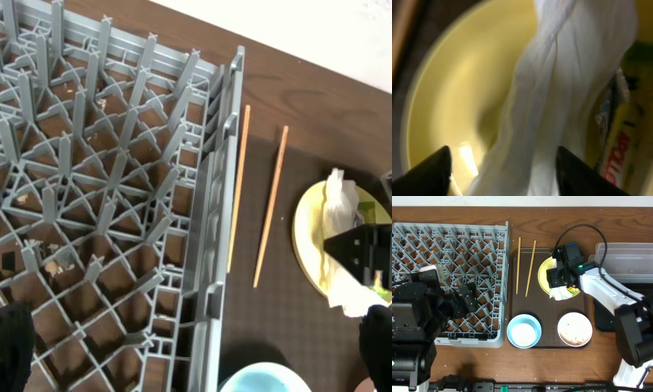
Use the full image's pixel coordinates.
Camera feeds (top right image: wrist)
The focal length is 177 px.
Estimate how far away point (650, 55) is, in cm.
9.3
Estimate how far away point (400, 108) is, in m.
0.135
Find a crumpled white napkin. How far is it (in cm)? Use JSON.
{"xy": [557, 82], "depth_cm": 9.4}
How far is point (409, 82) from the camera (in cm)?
13.3
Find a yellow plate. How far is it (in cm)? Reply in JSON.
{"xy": [465, 93], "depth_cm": 12.3}
